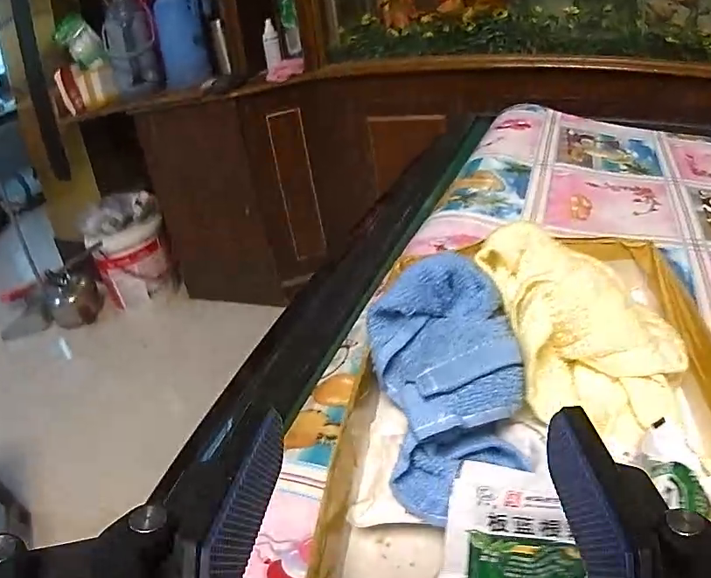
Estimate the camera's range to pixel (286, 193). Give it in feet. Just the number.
5.4
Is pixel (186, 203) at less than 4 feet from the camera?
No.
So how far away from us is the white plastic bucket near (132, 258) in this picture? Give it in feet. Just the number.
5.9
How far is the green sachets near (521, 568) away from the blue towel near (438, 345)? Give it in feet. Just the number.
0.4
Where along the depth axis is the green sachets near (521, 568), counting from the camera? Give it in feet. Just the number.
0.6
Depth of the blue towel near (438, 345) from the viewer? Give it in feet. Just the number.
0.8
